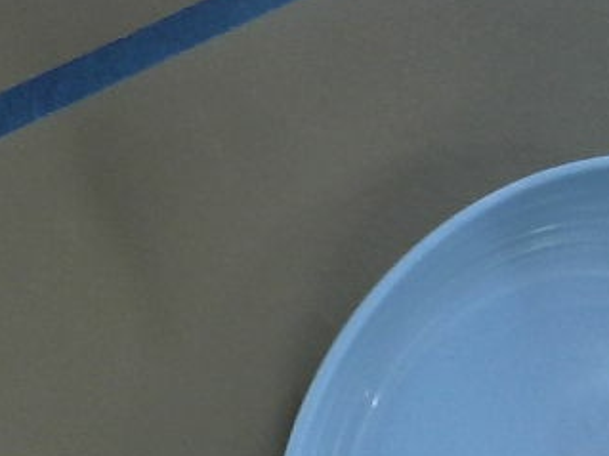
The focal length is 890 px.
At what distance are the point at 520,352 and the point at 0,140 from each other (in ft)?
0.478

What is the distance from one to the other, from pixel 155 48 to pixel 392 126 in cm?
6.7

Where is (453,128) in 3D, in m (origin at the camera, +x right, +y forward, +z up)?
(0.041, 0.251, 0.027)

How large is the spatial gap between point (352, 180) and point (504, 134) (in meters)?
0.046

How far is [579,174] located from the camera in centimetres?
22.9

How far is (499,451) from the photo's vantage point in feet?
0.791

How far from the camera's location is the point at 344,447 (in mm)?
225

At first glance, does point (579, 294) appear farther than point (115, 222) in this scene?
Yes

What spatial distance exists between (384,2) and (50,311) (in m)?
0.121

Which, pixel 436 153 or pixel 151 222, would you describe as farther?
pixel 436 153

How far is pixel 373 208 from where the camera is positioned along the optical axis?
24.5cm

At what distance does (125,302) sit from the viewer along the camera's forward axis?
0.225 meters

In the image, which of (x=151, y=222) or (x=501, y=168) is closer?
(x=151, y=222)

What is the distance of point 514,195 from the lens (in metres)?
0.225

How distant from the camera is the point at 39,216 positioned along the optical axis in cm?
21.9

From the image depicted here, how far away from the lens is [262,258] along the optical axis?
9.27 inches

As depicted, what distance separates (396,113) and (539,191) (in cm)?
4.4

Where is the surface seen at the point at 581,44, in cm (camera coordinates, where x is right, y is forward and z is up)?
(7.7, 26.2, 5.2)

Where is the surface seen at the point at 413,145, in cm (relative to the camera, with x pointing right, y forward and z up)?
(2.9, 24.8, 2.2)

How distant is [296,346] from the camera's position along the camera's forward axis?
23.8 centimetres

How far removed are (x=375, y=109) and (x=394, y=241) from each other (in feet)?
0.118
